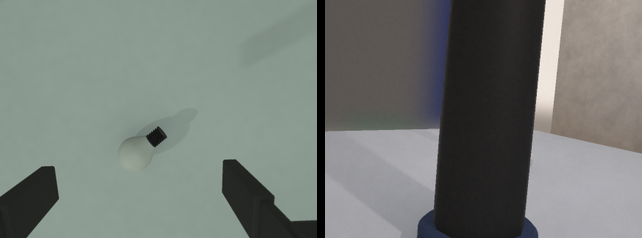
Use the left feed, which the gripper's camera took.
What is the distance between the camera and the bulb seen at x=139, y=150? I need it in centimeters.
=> 16.1 cm.
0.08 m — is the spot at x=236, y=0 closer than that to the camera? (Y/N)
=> N.
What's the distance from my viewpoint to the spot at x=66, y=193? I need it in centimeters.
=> 19.8 cm.
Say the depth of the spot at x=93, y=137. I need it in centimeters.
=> 18.7 cm.
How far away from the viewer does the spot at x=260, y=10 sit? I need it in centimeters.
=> 16.8 cm.
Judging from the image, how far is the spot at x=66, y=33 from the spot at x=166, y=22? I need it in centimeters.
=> 8.8 cm.
